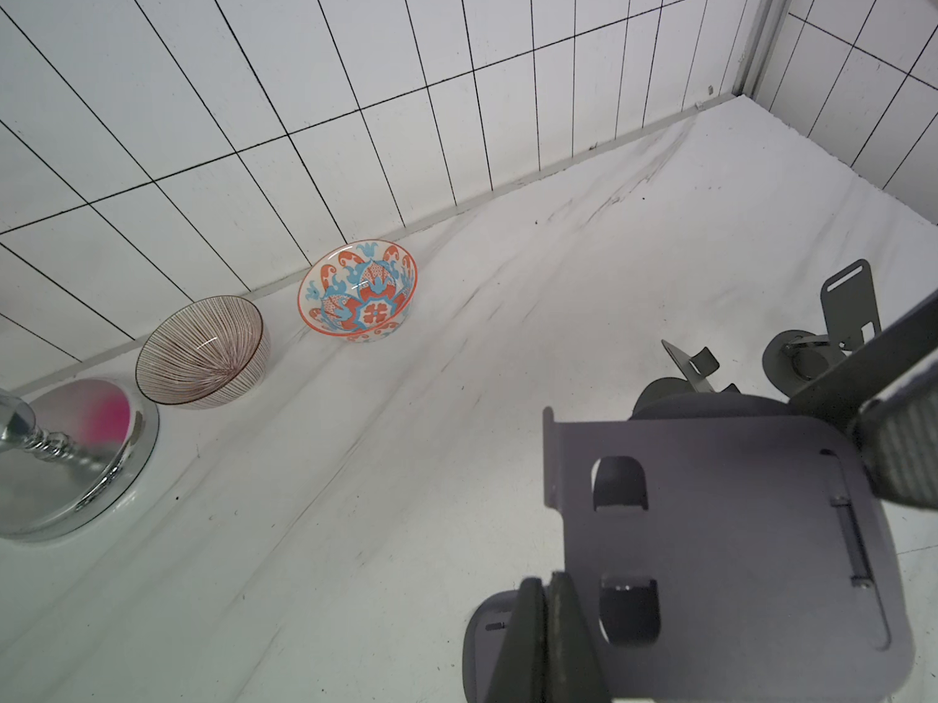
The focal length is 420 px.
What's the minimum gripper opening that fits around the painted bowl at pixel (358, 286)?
110 mm.
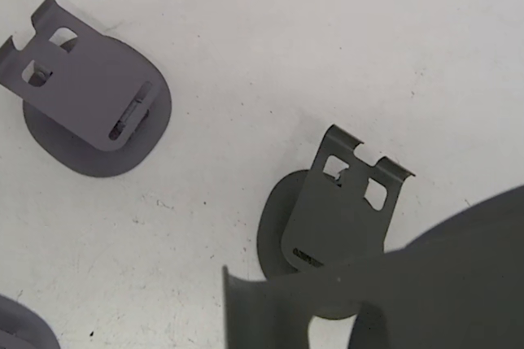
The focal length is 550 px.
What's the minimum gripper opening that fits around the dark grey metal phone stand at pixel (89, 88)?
89 mm.
